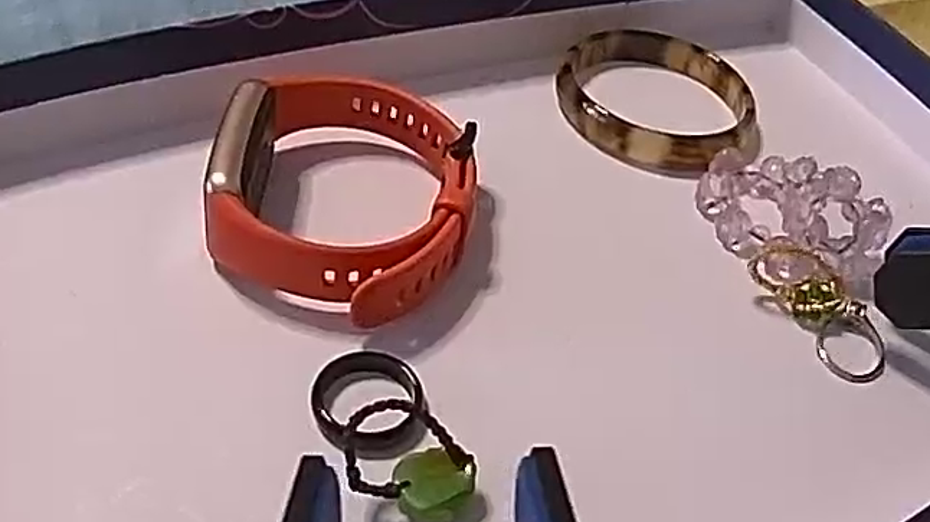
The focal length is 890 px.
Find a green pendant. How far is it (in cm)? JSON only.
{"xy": [434, 485], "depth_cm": 15.9}
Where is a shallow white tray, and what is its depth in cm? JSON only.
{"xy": [107, 407], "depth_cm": 17.4}
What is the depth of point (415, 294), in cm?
19.3
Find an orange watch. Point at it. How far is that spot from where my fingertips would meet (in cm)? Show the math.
Where the fingertips would meet: at (423, 485), depth ~ 13.1 cm
Orange watch: at (386, 278), depth ~ 18.3 cm
Ahead = object depth - fingertip depth = 18.3 - 13.1 = 5.2 cm
Right of the fingertips ~ -0.8 cm
Down from the fingertips ~ -3.0 cm
Distance = sqrt(ahead**2 + right**2 + down**2) = sqrt(5.2**2 + (-0.8)**2 + (-3.0)**2) = 6.1 cm
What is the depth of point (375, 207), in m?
0.22
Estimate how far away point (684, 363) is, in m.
0.20
